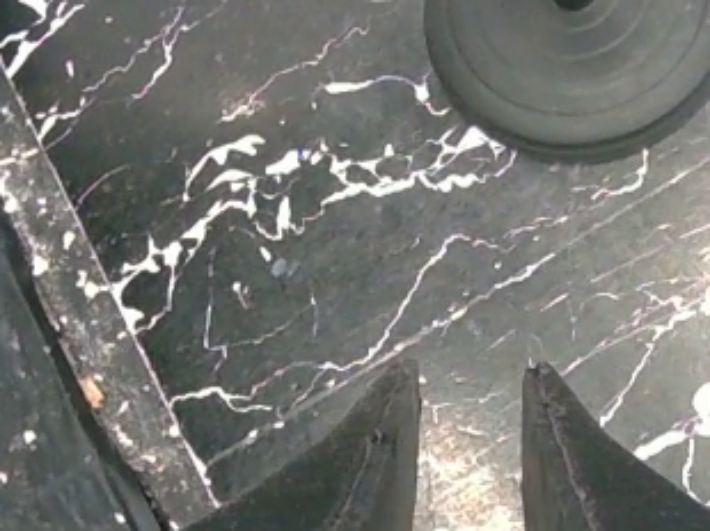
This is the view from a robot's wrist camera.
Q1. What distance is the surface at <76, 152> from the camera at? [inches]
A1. Its depth is about 15.4 inches.

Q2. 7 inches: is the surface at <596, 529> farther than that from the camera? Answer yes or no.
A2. No

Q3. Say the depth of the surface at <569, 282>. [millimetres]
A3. The surface at <569, 282> sits about 315 millimetres away.

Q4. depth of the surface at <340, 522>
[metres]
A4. 0.083 metres or so.

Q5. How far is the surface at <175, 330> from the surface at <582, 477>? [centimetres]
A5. Just about 28.9 centimetres.

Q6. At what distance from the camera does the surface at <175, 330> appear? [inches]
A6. The depth is 14.4 inches.

